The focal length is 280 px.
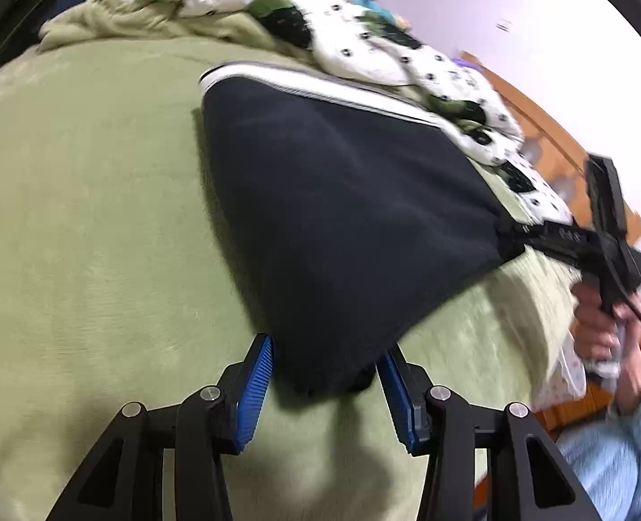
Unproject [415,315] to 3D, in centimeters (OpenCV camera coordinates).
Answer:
(4.3, 2.5, 12.0)

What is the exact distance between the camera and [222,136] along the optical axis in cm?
15.7

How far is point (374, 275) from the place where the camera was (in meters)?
0.120

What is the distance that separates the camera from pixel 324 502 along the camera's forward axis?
0.280 feet

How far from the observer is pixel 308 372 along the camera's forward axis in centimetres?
10.3

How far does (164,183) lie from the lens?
158mm

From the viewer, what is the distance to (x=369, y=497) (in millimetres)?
93

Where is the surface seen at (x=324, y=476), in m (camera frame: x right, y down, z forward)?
(0.002, 0.095, 0.094)

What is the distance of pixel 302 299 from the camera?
0.111m

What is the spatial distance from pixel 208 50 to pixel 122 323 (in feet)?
1.771

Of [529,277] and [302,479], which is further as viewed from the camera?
[529,277]

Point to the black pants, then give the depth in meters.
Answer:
[347, 228], 0.128 meters

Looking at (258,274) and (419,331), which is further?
(419,331)

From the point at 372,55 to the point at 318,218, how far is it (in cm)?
67.9

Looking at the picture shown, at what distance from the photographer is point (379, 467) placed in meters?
0.105

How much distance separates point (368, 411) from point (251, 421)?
75mm

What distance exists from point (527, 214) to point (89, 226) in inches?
37.00

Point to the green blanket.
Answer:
[84, 228]

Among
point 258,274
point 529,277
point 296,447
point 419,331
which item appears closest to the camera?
point 296,447
